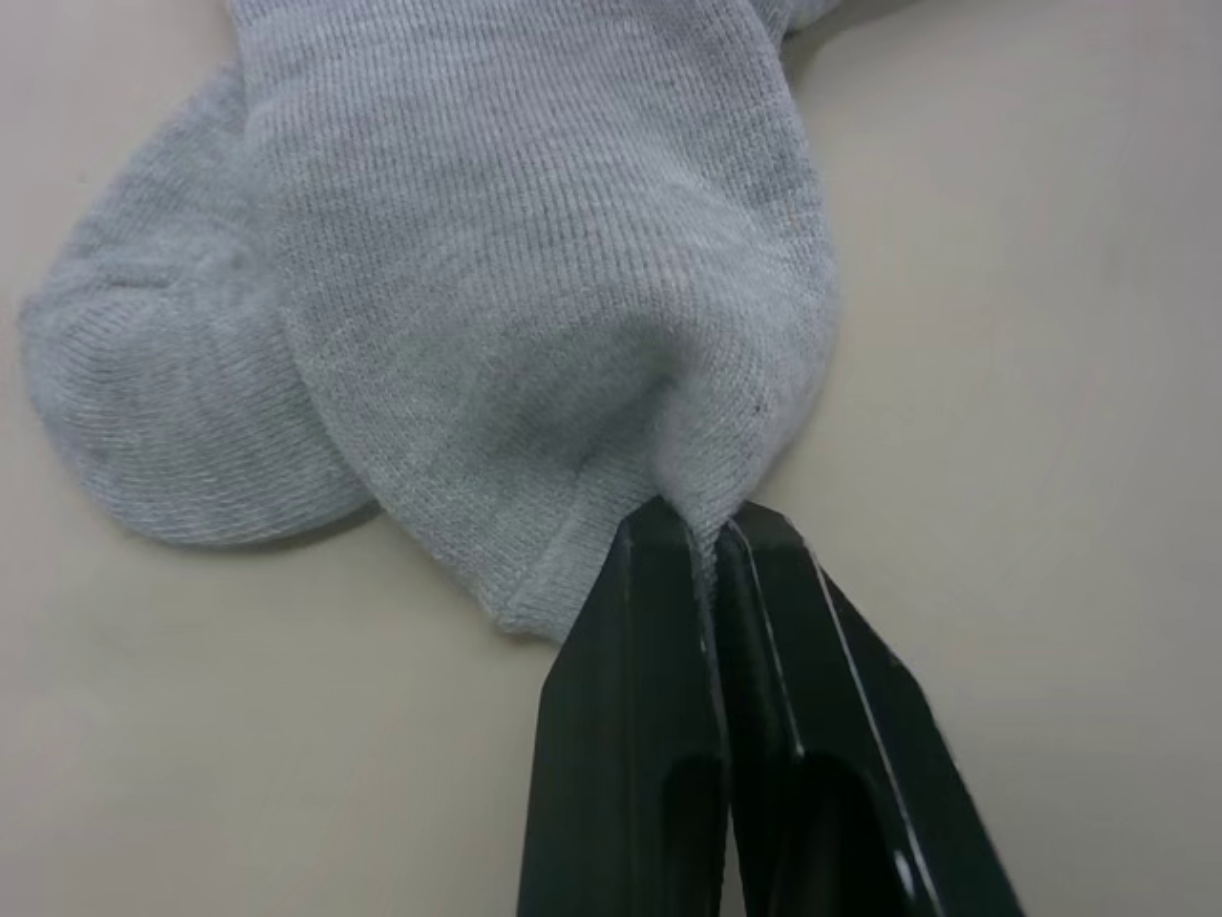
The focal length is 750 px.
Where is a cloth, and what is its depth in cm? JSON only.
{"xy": [472, 266], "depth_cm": 9.1}
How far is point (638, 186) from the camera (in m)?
0.09
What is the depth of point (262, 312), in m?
0.10
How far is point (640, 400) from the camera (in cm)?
9.0
